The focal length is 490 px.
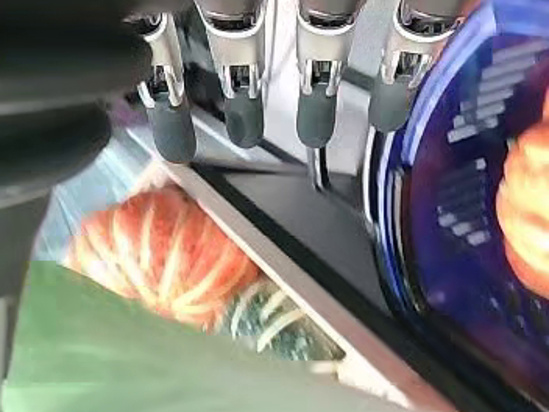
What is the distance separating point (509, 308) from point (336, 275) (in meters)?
0.17

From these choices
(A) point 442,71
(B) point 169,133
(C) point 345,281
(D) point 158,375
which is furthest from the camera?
(C) point 345,281

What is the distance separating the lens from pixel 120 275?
56.7 cm

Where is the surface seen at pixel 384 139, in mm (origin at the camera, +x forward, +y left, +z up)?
(409, -90, 54)

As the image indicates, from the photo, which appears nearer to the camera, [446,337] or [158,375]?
[158,375]

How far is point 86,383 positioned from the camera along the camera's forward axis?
10.6cm

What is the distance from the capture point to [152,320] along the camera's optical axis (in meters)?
0.13

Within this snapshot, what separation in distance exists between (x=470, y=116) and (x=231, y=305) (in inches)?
12.42

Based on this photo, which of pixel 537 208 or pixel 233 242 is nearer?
pixel 537 208

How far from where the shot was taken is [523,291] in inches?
18.43

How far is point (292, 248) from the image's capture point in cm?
54.2

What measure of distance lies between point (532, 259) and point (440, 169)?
107 mm

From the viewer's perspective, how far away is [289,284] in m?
0.48

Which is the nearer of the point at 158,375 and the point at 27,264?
the point at 27,264

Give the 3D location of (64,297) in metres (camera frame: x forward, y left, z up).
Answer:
(0.124, 0.053, -0.023)

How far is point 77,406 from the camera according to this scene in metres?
0.10

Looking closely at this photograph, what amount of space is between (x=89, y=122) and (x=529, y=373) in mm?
454

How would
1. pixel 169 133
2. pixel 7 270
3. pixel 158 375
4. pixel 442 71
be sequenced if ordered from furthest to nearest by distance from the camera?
1. pixel 442 71
2. pixel 169 133
3. pixel 158 375
4. pixel 7 270

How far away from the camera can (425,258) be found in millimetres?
460

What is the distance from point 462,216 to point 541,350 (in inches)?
5.56

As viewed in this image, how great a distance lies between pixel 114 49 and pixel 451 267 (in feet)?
1.53

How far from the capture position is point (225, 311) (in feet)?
1.82

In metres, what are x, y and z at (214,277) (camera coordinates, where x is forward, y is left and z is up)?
(0.555, 0.069, -0.081)
